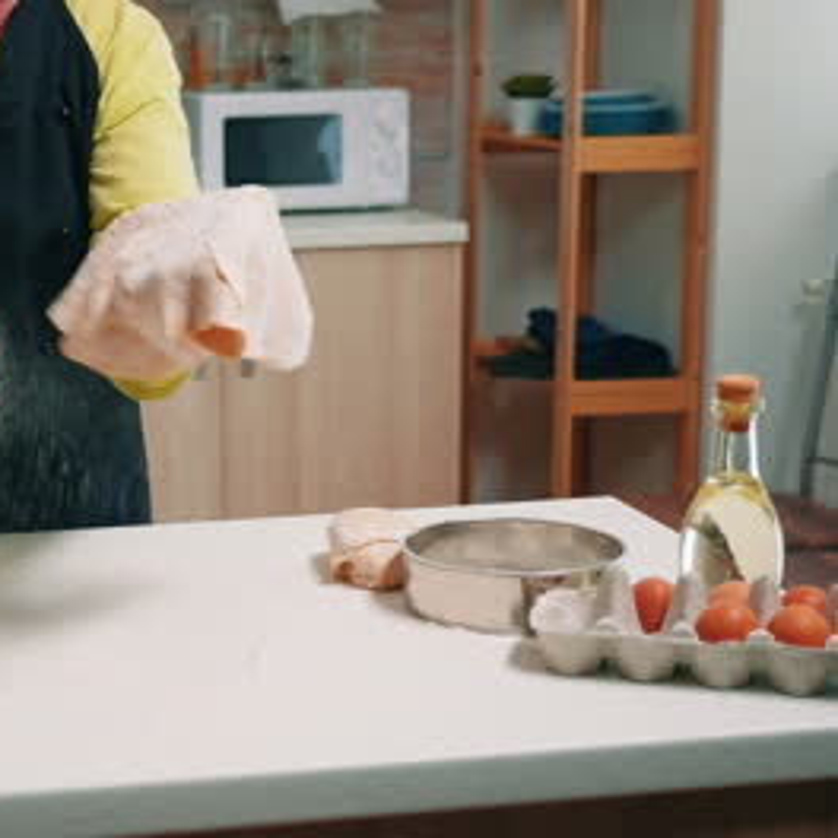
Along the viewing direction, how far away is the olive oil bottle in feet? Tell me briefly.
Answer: The depth at the olive oil bottle is 7.9ft.
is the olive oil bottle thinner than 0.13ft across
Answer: No.
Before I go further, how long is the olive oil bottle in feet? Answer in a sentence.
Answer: Taking its longest dimension, the olive oil bottle measures about 0.6ft.
